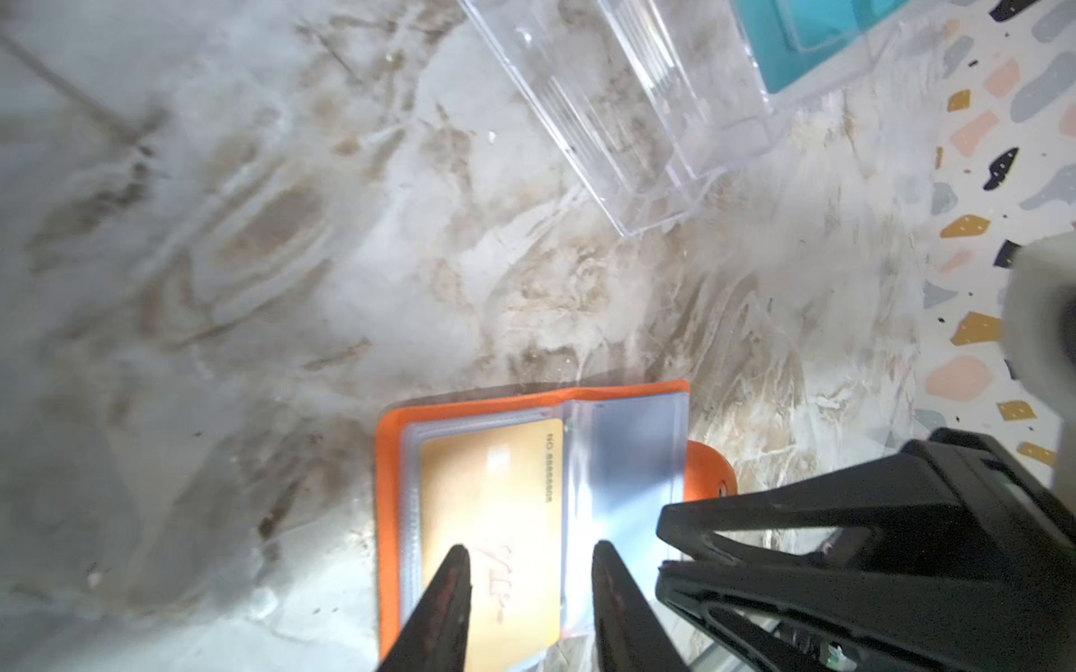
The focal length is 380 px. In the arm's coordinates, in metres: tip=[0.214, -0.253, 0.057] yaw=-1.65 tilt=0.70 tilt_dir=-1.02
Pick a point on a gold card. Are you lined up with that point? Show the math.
Gold card: at (495, 494)
Where the gripper would land, going straight down: (460, 508)
Gap right in the image: about 0.013 m
Gap up in the image: about 0.002 m
Image right, in the arm's axes = (cos(yaw), sin(yaw)) = (cos(-1.65), sin(-1.65)) = (-0.079, -0.997)
Image up, in the arm's axes = (-sin(yaw), cos(yaw)) = (0.997, -0.079)
Move = gap right * image right + gap up * image up = 0.013 * (-0.079, -0.997) + 0.002 * (0.997, -0.079) = (0.001, -0.013) m
New position = tip + move = (0.214, -0.253) + (0.001, -0.013) = (0.215, -0.266) m
Distance to move = sqrt(0.001^2 + (-0.013)^2) = 0.013 m
Lined up (within 0.02 m)? 0.013 < 0.02, so yes
